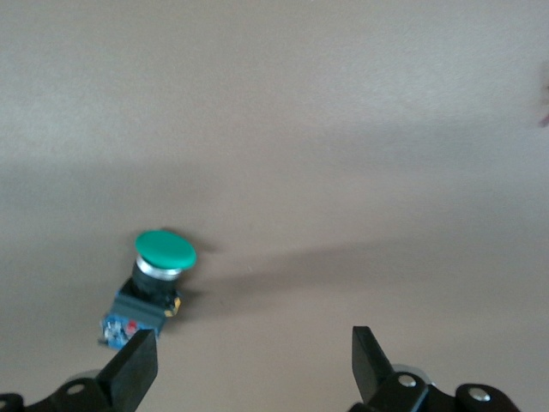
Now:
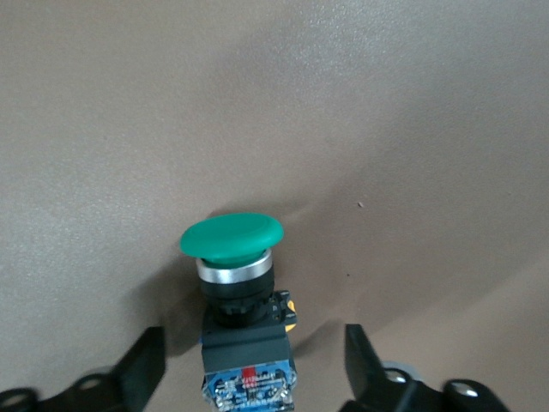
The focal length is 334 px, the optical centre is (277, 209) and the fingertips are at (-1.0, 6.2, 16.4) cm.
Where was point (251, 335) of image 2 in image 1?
[144, 306]
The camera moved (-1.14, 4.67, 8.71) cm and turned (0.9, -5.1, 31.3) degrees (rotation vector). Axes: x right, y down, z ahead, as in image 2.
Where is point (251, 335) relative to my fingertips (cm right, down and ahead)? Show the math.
Match in image 1: (144, 306)
Lens distortion: small
Without the rotation = (144, 306) rotated by (-0.9, 5.1, -31.3) degrees = (244, 356)
Disparity in y = 356 − 335 = 21 px
Pixels from centre = 356 − 209 = 147 px
Depth = (focal length × move down − pixels from centre × move ahead) ÷ disparity = (334 × 4.67 − 147 × 8.71) ÷ 21 = (1559.78 − 1280.37) ÷ 21 = 279.41 ÷ 21 = 13.3 cm
Right of the camera = (x − centre x) × depth ÷ focal length = (251 − 277) × 13.3 ÷ 334 = -1.0 cm
Down from the camera = (y − centre y) × depth ÷ focal length = (335 − 209) × 13.3 ÷ 334 = 5.0 cm
From the fingertips = (right, down, depth) − fingertips = (-1.0, 5.0, 13.3) − (-1.0, 6.2, 16.4) = (0.0, -1.2, -3.1) cm
Between the fingers? maybe
